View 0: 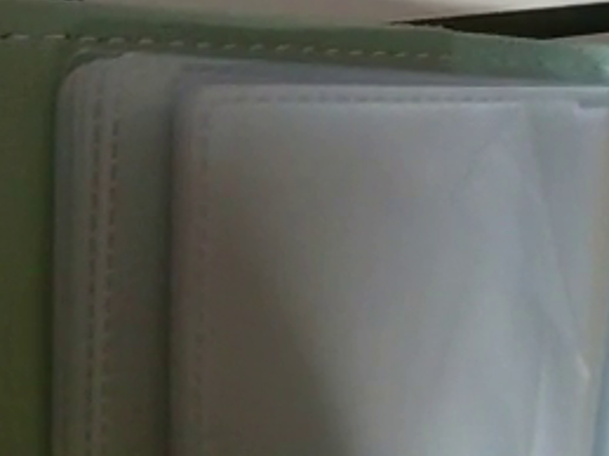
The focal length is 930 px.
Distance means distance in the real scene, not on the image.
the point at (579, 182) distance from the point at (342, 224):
1.4 inches
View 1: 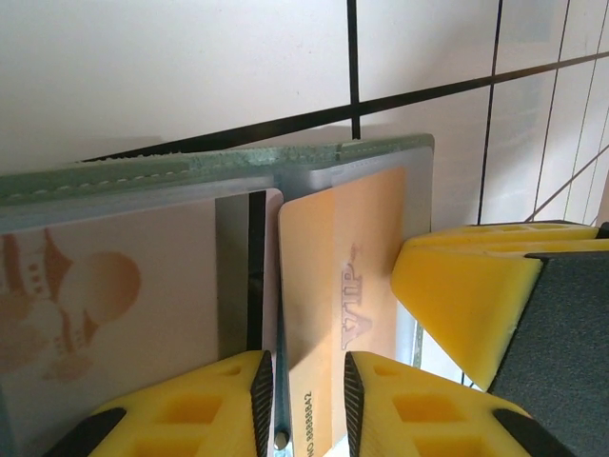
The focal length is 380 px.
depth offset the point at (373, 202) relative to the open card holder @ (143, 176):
1.5 inches
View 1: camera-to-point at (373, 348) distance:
5.0 inches
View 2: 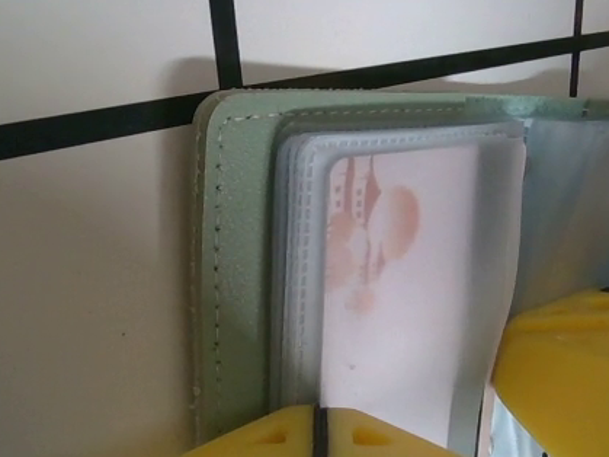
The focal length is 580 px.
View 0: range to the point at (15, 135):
3.5 inches
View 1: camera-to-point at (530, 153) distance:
9.2 inches
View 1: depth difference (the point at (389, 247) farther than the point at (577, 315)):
1.4 inches
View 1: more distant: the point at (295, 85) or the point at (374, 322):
The point at (374, 322)
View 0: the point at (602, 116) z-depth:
4.6 inches
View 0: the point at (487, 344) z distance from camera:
4.4 inches
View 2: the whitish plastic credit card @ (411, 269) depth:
3.9 inches
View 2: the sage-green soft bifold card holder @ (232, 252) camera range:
3.3 inches
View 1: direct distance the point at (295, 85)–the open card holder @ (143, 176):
1.7 inches
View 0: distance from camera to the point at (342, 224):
3.9 inches
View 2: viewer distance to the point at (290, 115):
3.2 inches
